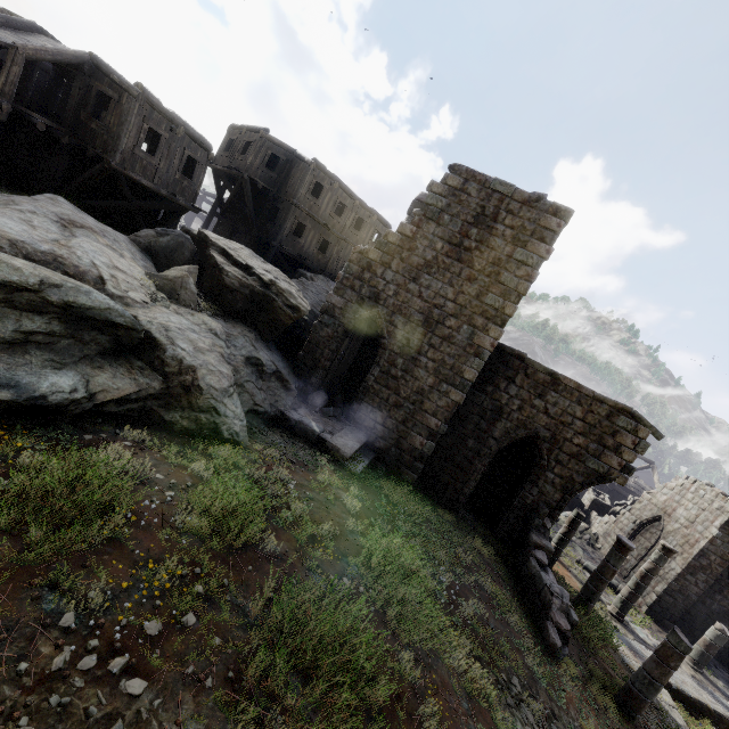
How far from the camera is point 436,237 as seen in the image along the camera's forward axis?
491 inches

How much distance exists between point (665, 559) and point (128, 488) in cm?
1986

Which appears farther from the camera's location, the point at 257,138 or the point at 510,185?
the point at 257,138

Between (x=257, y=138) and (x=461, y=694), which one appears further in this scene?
(x=257, y=138)

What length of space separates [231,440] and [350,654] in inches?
207

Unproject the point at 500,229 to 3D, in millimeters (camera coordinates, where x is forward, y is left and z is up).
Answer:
(11953, -4464, 4426)

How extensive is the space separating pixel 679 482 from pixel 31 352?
28.7m

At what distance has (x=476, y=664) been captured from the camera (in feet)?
20.7

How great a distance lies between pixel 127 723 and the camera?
3.08 metres

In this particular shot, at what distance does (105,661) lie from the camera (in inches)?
132

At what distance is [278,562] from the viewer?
577 centimetres

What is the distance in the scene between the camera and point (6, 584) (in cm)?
344

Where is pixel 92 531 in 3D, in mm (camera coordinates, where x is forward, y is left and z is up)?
(4293, 3200, -1965)

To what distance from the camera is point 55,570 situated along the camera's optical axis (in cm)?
380

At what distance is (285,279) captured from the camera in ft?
49.4

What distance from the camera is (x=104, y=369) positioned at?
709cm

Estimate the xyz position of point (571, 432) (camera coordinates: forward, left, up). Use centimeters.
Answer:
(1260, -715, -234)

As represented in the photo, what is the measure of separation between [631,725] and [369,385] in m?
11.4

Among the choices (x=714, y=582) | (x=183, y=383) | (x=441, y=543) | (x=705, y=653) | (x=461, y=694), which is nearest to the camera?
(x=461, y=694)

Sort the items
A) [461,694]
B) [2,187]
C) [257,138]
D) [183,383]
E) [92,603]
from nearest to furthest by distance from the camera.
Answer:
1. [92,603]
2. [461,694]
3. [183,383]
4. [2,187]
5. [257,138]

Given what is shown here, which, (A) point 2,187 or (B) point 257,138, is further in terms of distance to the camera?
(B) point 257,138

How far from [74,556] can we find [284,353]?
426 inches

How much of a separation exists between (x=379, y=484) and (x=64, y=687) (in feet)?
28.5
